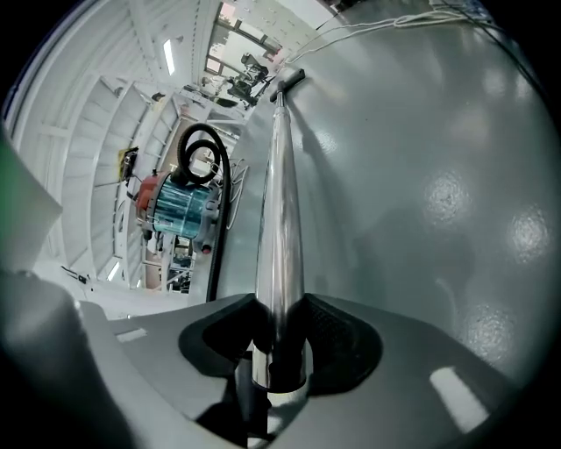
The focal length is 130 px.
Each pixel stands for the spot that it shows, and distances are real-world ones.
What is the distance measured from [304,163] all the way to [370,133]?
0.417ft

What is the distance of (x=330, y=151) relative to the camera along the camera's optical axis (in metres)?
0.194

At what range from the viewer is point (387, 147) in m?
0.120

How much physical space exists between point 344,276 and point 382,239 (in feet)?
0.191

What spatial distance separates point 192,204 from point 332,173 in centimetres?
60.0

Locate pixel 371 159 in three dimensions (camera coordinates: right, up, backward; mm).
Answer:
(114, 87, -137)

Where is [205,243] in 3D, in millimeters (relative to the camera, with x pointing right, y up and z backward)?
(-412, -83, -671)

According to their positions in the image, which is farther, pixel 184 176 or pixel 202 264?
pixel 202 264

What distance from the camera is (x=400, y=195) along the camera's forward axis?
0.106 metres

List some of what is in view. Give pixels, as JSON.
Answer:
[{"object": "chrome wand", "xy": [279, 219]}]

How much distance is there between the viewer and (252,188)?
0.419 meters

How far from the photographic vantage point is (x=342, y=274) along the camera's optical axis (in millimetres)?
140

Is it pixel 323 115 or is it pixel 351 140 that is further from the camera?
pixel 323 115

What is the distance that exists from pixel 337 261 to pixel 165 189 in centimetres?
68.6

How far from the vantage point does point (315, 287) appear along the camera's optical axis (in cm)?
16.3

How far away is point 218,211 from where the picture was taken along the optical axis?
1.870ft

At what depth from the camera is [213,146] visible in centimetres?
57.0

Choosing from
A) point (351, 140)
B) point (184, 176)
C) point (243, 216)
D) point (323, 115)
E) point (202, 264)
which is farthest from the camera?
point (202, 264)
